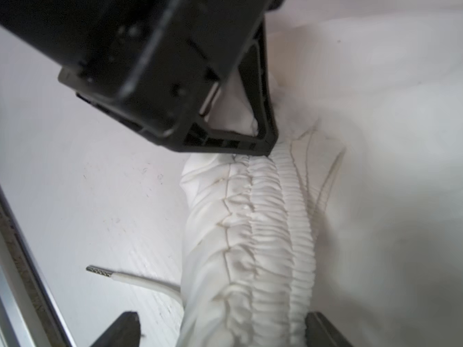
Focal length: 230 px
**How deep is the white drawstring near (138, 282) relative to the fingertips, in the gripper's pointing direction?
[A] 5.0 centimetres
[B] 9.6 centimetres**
A

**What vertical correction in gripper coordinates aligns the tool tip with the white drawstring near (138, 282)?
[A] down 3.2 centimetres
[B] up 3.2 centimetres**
A

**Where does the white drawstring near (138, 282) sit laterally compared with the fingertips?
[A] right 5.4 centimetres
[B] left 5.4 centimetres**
B

